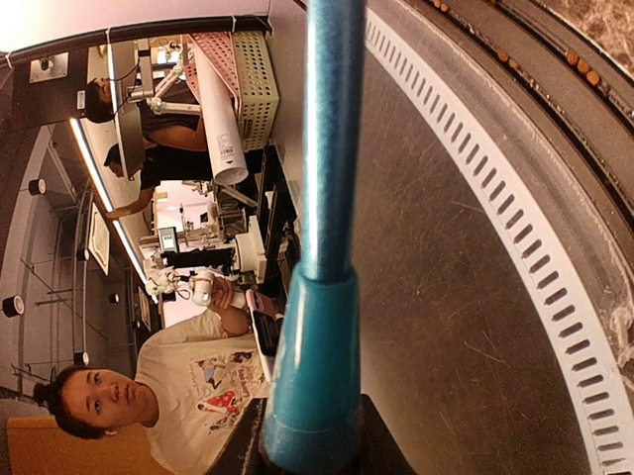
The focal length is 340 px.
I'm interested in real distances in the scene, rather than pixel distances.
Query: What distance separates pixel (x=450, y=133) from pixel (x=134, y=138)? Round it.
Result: 93 centimetres
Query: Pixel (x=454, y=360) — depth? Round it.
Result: 25 centimetres
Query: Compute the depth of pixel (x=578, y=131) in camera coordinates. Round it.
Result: 13 centimetres
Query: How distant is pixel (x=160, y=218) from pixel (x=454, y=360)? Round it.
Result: 360 centimetres
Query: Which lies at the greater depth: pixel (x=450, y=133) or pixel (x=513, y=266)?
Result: pixel (x=450, y=133)
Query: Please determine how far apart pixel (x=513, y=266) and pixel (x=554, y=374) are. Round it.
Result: 7 centimetres
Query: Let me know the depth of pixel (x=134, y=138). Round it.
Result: 89 centimetres
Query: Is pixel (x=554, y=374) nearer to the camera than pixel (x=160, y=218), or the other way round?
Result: pixel (x=554, y=374)
